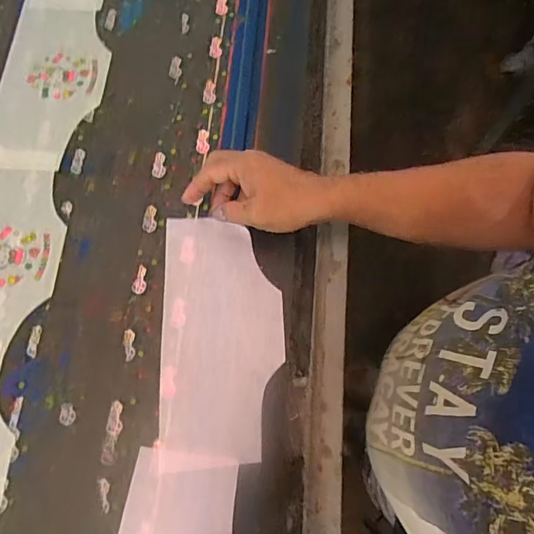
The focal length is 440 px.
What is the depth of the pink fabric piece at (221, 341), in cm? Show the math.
Opposite edges: (229, 223), (217, 461)
Actual size ≈ 26.9 cm
Size in the image = √((229 − 217)² + (461 − 223)²) = 238 px
Depth = focal length × actual size ÷ size in the image = 440 × 26.9 ÷ 238 = 49.7 cm
